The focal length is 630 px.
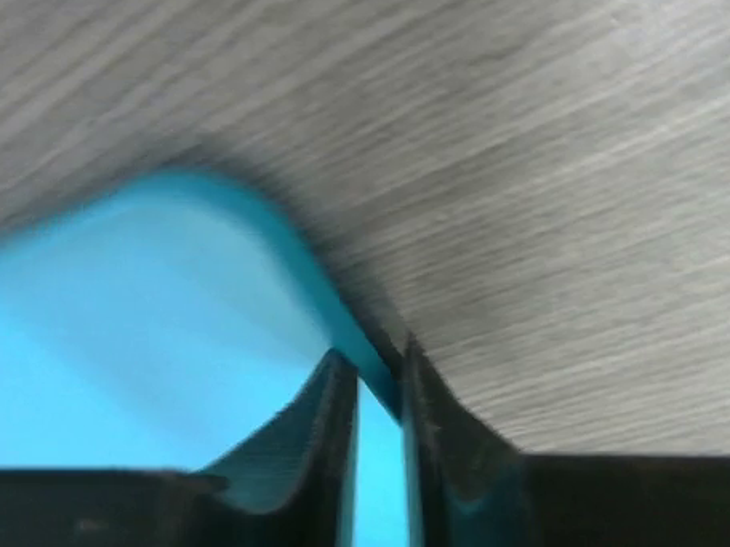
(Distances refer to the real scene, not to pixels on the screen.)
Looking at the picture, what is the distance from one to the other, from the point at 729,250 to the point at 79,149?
126 millimetres

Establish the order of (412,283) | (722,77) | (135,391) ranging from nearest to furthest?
(722,77), (412,283), (135,391)

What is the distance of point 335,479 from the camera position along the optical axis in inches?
3.43

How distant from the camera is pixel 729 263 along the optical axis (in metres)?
0.119

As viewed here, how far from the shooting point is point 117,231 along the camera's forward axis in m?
0.134

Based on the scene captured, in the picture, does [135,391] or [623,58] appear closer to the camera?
[623,58]

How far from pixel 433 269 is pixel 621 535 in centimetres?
10.0

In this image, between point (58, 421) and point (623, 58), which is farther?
point (58, 421)

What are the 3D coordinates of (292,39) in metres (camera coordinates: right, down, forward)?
(-0.012, -0.038, 0.104)

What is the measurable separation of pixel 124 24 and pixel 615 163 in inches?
3.42

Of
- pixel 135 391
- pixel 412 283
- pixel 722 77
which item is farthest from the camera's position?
pixel 135 391

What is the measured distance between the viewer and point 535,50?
0.326 ft

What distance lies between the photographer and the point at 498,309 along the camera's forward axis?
5.31 inches

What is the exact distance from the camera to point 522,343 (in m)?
0.140

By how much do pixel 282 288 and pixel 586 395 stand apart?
0.252ft

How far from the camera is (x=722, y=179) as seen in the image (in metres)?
0.109

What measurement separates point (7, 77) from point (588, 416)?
0.144m

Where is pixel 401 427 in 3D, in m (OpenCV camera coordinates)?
(0.010, 0.041, 0.168)

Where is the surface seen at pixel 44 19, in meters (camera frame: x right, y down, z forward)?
(-0.053, -0.042, 0.107)

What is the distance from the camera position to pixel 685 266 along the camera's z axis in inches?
4.78

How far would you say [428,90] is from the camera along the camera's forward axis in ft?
0.348
